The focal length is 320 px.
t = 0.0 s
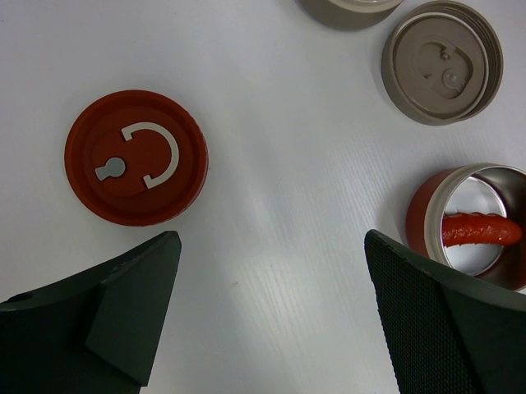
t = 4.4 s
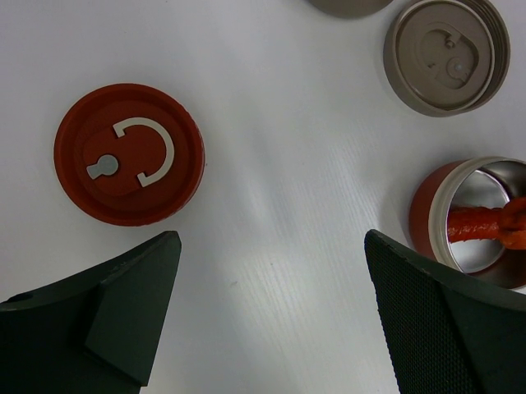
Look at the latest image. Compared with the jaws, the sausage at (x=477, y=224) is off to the right.
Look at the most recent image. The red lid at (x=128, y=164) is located 160 millimetres from the end effector's fingertips.
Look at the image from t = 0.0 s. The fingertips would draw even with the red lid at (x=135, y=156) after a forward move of 115 millimetres.
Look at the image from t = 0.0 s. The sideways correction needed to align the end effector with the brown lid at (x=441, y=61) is 169 millimetres to the right.
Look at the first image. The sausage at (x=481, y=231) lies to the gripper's right.
